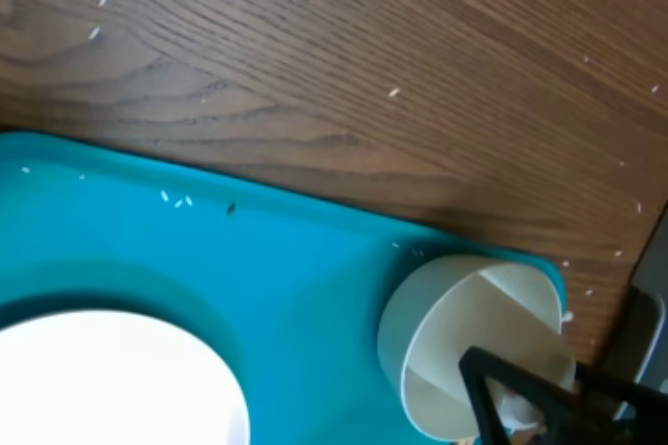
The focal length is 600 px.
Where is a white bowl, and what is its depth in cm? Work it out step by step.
Position in the image: (472, 302)
Endpoints: (391, 380), (557, 294)
Size in pixels = sqrt((557 - 391)**2 + (380 - 294)**2) = 187 px
Physical size ~ 11.4 cm
Depth = focal length * physical size / size in pixels = 600 * 11.4 / 187 = 36.6 cm
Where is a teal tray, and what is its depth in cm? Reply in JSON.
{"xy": [54, 225], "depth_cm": 27.8}
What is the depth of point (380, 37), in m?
0.316
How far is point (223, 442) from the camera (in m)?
0.339
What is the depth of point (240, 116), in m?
0.300
